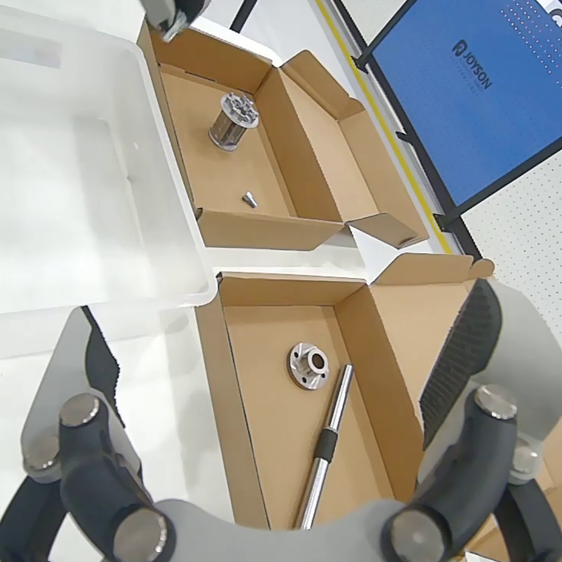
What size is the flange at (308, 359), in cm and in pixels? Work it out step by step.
Physical size: about 5.0 cm
Endpoints: (308, 343), (308, 389)
Apparent size = 389 - 343 = 46 px
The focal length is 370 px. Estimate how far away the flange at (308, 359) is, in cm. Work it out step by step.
Depth = focal length * physical size / apparent size = 370 * 5.0 / 46 = 40.2 cm
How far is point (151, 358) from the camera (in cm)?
33.2
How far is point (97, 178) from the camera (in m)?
0.396
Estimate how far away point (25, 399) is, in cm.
26.8
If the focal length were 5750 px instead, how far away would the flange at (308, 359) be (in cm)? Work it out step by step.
Depth = focal length * physical size / apparent size = 5750 * 5.0 / 46 = 625.0 cm
